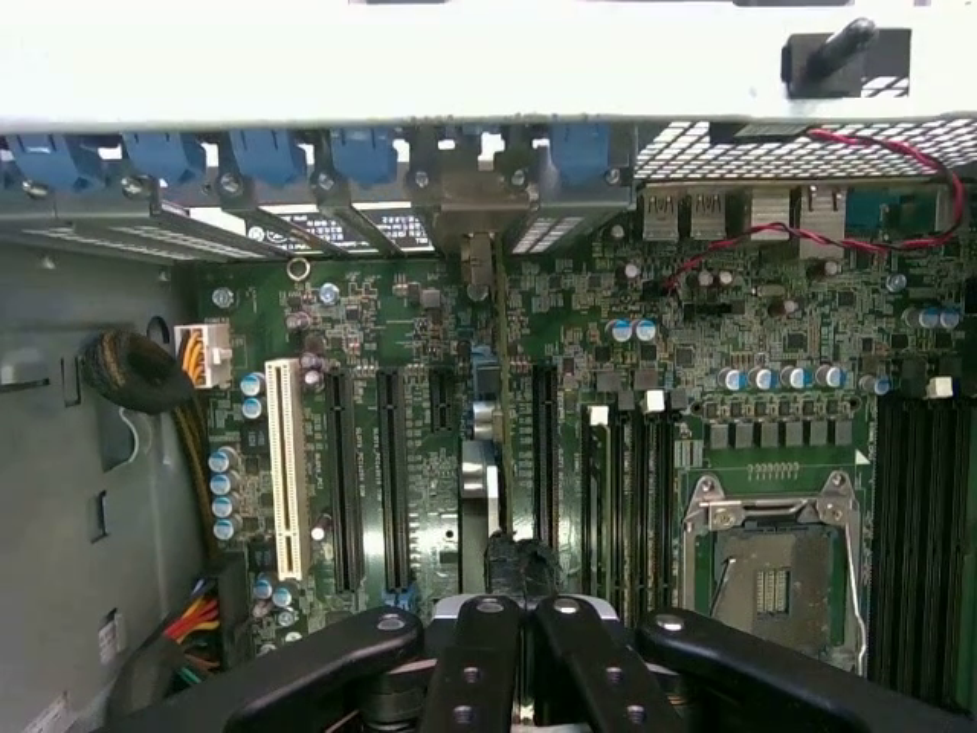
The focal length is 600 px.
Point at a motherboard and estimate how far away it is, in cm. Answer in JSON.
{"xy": [643, 420], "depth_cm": 24.1}
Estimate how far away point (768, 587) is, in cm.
25.2
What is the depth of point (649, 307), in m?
0.241
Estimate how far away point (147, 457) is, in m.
0.211
